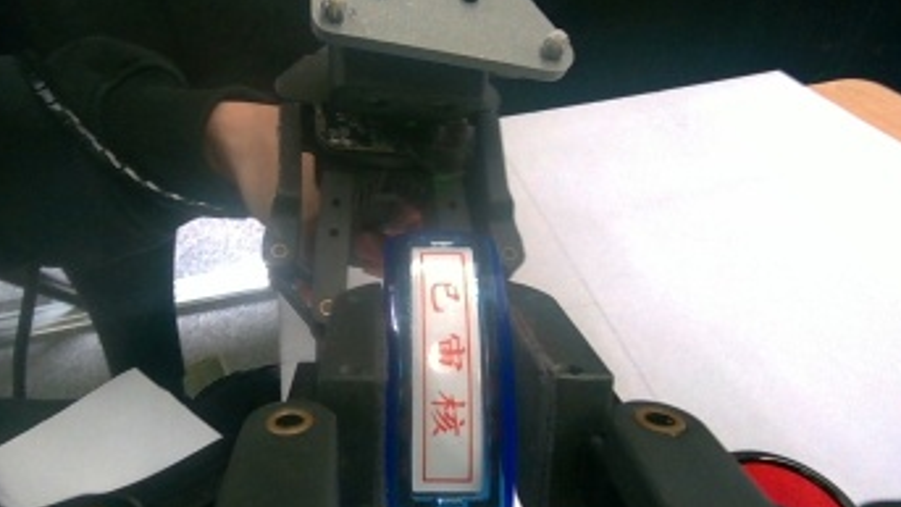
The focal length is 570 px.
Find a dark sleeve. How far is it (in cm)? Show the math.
Position in the image: (14, 161)
Endpoints: (24, 262), (43, 58)
Apparent size = √((43 - 24)² + (262 - 58)²) = 205 px
Actual size ≈ 10.8 cm
Depth = focal length · actual size / apparent size = 570 · 10.8 / 205 = 30.0 cm
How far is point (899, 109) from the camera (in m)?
0.504
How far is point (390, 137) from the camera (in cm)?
17.8
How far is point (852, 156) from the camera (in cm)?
44.0
